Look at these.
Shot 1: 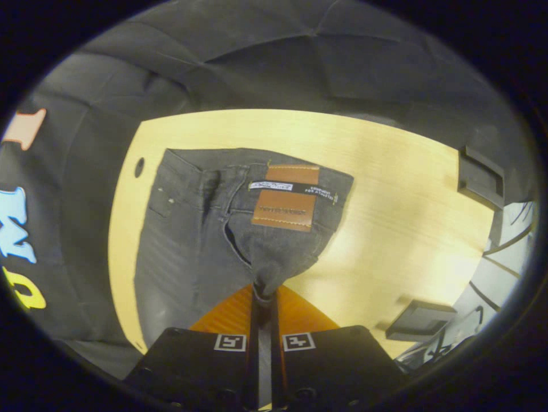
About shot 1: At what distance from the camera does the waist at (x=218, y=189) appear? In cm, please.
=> approximately 20.9 cm
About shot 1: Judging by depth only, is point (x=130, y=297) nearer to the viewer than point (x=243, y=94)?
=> yes
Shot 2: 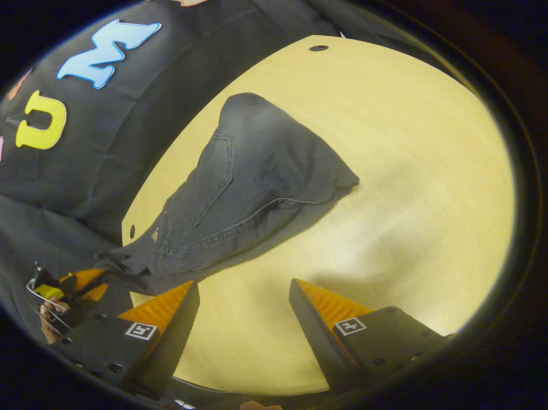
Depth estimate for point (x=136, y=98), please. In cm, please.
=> approximately 33.1 cm
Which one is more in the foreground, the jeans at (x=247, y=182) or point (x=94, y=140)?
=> the jeans at (x=247, y=182)
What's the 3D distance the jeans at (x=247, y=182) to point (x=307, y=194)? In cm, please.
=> approximately 5.4 cm
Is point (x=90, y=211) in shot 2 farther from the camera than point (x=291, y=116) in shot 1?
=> yes
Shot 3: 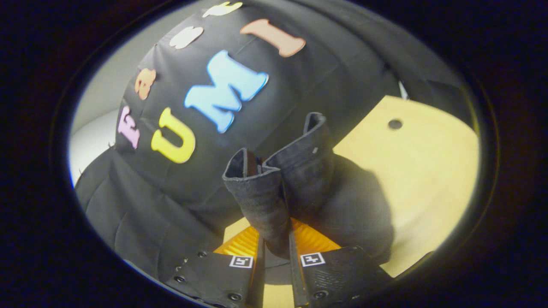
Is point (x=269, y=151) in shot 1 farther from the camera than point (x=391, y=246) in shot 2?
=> yes
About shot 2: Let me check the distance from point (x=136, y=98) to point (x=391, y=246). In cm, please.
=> approximately 66.4 cm
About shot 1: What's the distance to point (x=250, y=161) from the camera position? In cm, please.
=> approximately 19.6 cm
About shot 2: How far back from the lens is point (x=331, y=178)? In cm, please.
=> approximately 14.3 cm
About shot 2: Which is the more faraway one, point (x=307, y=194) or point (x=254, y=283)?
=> point (x=254, y=283)
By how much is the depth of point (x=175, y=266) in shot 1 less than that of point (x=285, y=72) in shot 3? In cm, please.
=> 20.7 cm
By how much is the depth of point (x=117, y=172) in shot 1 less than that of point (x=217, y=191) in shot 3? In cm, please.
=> 17.7 cm
